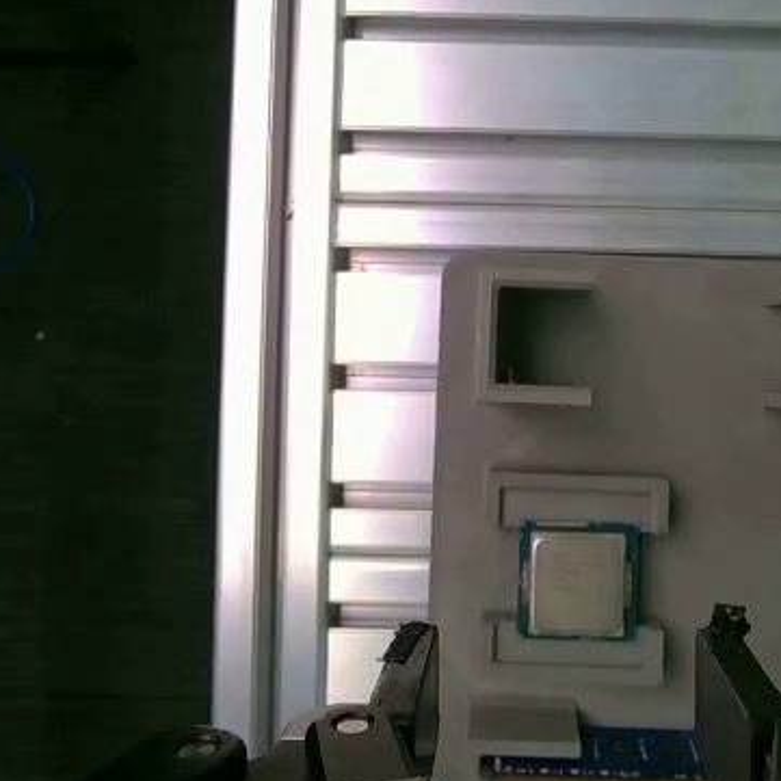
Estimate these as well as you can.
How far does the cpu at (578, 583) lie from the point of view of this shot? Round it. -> About 27 cm
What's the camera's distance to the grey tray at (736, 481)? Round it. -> About 28 cm
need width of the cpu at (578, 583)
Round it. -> About 4 cm
